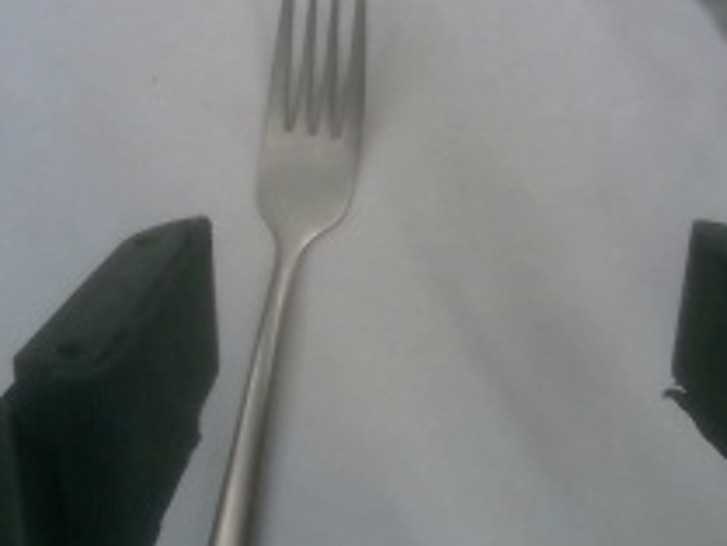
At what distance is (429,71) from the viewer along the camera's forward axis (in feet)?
0.607

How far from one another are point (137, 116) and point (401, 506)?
0.114 m

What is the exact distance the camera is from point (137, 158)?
0.616ft

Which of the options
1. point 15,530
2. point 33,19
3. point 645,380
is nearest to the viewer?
point 15,530

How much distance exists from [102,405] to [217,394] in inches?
4.47

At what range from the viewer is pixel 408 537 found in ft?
0.571

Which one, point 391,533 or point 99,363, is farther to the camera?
point 391,533

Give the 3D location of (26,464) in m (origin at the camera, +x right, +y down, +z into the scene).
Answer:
(-0.030, 0.017, 0.069)

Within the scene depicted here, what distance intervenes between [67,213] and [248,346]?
5.6 centimetres

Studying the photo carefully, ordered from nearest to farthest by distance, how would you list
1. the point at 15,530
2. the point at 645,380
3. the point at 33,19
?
the point at 15,530 < the point at 645,380 < the point at 33,19

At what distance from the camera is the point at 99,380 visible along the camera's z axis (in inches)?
2.68

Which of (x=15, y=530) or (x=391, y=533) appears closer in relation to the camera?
(x=15, y=530)

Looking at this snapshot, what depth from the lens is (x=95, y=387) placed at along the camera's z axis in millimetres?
68

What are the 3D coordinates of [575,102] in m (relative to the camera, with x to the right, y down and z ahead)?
(0.052, -0.042, 0.181)

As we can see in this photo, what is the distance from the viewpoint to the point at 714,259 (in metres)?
0.092

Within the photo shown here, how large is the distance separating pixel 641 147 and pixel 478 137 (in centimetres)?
3.9

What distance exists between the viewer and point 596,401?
0.571 feet

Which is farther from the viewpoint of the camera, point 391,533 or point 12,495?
point 391,533

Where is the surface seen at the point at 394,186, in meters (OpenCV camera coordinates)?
(0.008, -0.021, 0.183)

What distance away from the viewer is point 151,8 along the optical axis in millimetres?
192

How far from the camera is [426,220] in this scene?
0.594ft

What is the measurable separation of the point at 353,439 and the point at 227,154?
75 millimetres

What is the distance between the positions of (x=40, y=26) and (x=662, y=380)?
178 millimetres
